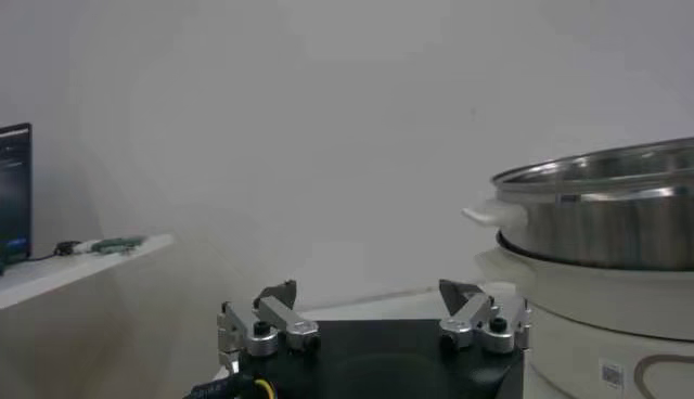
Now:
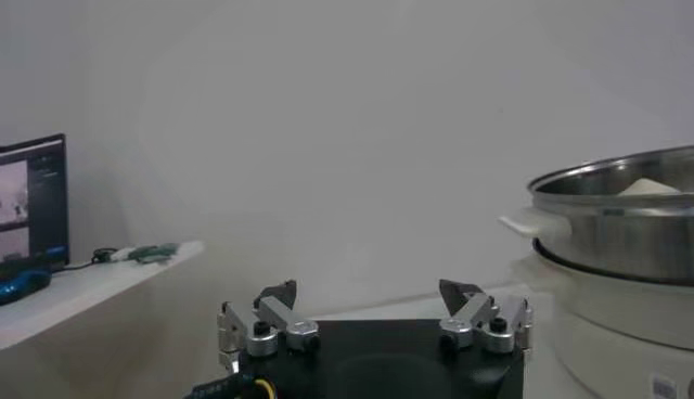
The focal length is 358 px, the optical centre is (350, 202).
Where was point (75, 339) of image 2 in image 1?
[38, 338]
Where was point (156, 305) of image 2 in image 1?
[125, 301]
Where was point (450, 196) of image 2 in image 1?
[424, 194]
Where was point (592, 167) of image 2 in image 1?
[556, 164]
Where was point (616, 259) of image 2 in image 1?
[569, 246]
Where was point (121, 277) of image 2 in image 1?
[82, 265]
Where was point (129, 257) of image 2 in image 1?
[92, 249]
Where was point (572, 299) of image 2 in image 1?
[530, 289]
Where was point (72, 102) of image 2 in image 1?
[41, 91]
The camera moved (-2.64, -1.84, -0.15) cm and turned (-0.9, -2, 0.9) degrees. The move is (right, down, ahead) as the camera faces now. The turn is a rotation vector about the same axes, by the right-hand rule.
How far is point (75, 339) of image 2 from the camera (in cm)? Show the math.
Same point in image 1: (38, 338)
Lens distortion: small
With the camera's turn undone = (38, 338) rotated by (0.9, 2, -0.9) degrees = (63, 332)
Disparity in x = 63 - 75 = -12 px
Pixels from centre = 63 - 350 = -287 px
Depth = (focal length × move right - pixels from centre × move ahead) / disparity = (358 × (-2.64) - (-287) × (-0.15)) / (-12) = (-945.12 - 43.05) / (-12) = -988.17 / (-12) = 82.3 cm
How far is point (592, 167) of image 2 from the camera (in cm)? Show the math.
Same point in image 1: (556, 164)
Lens distortion: small
With the camera's turn undone = (556, 164) rotated by (0.9, 2, -0.9) degrees = (573, 154)
Disparity in x = 573 - 592 = -19 px
Pixels from centre = 573 - 350 = 223 px
Depth = (focal length × move right - pixels from centre × move ahead) / disparity = (358 × (-2.64) - 223 × (-0.15)) / (-19) = (-945.12 - (-33.45)) / (-19) = -911.67 / (-19) = 48.0 cm
